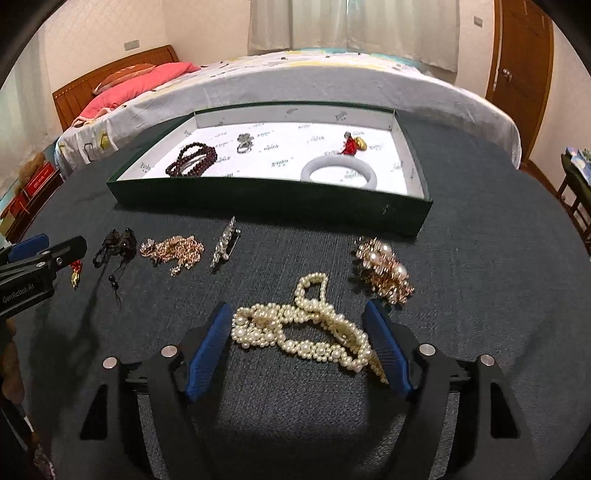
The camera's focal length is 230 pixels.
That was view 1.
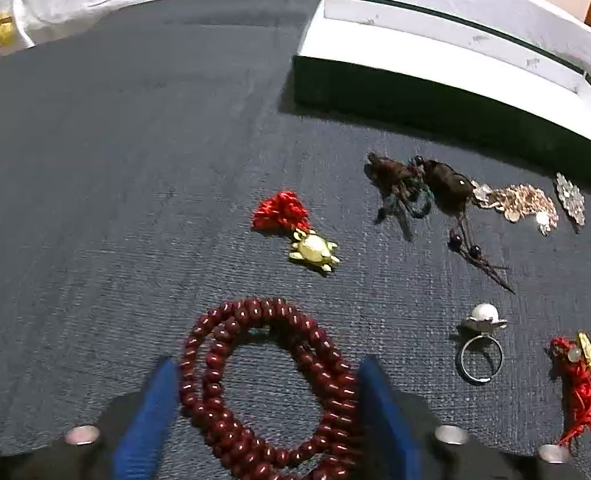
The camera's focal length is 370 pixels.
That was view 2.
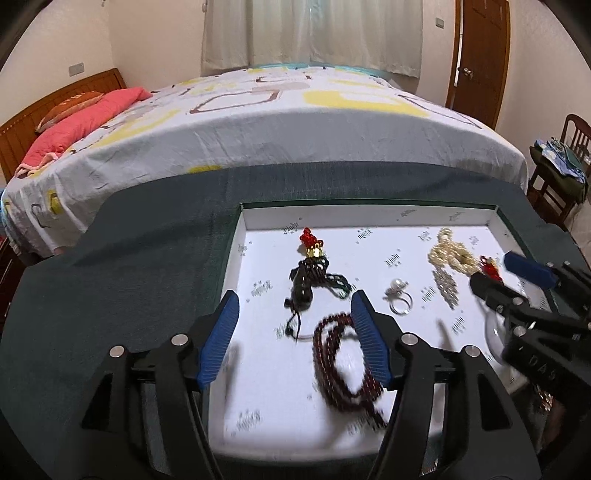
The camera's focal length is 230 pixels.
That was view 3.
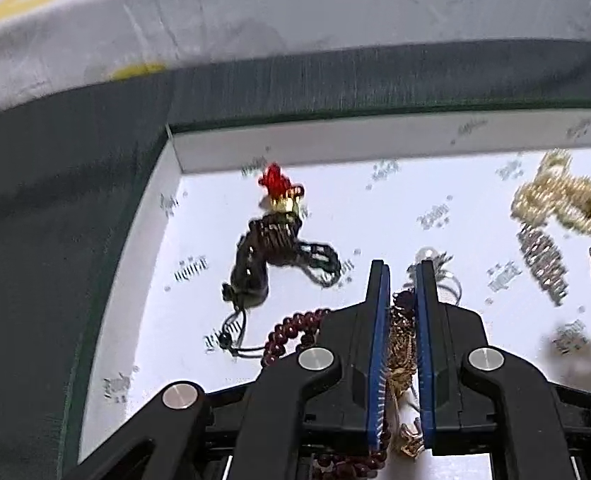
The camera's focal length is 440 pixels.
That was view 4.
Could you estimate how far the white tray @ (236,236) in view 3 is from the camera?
Approximately 19.9 centimeters.
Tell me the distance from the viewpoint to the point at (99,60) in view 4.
Its depth is about 40.7 centimeters.
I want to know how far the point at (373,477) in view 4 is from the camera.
13.9 centimeters from the camera.
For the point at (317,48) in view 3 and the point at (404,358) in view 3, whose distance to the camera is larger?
My answer is the point at (317,48) in view 3.
